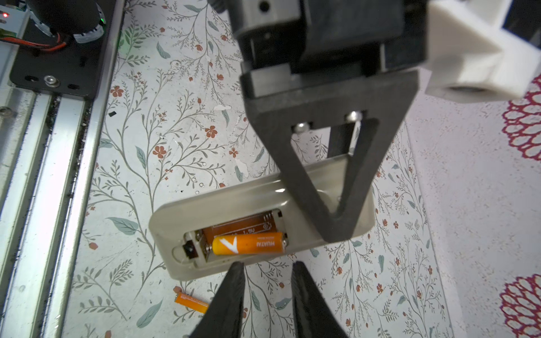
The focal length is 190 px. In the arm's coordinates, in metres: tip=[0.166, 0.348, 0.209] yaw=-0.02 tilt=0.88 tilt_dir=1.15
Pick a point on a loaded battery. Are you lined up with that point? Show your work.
Loaded battery: at (248, 243)
Going straight down, the gripper lands at: (251, 266)
Gap right in the picture ≈ -0.006 m
Gap up in the picture ≈ 0.013 m
Picture right, in the arm's axes = (cos(yaw), sin(yaw)) = (cos(-0.02), sin(-0.02)) = (1.000, -0.020)
Picture up, in the arm's axes = (-sin(yaw), cos(yaw)) = (0.020, 1.000)
Move = gap right * picture right + gap up * picture up = -0.006 * (1.000, -0.020) + 0.013 * (0.020, 1.000) = (-0.006, 0.013) m
New position = tip + move = (0.166, 0.348) + (-0.006, 0.013) = (0.160, 0.361) m
Length of the move = sqrt((-0.006)^2 + 0.013^2) = 0.014 m
Lined up (within 0.02 m)? 0.014 < 0.02, so yes
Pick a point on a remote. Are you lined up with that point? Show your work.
Remote: at (234, 202)
Going straight down, the gripper lands at: (251, 266)
Gap right in the picture ≈ -0.017 m
Gap up in the picture ≈ 0.033 m
Picture right, in the arm's axes = (cos(yaw), sin(yaw)) = (cos(-0.02), sin(-0.02)) = (1.000, -0.020)
Picture up, in the arm's axes = (-sin(yaw), cos(yaw)) = (0.020, 1.000)
Move = gap right * picture right + gap up * picture up = -0.017 * (1.000, -0.020) + 0.033 * (0.020, 1.000) = (-0.016, 0.033) m
New position = tip + move = (0.166, 0.348) + (-0.016, 0.033) = (0.150, 0.381) m
Length of the move = sqrt((-0.016)^2 + 0.033^2) = 0.037 m
Lined up (within 0.02 m)? 0.037 >= 0.02, so no
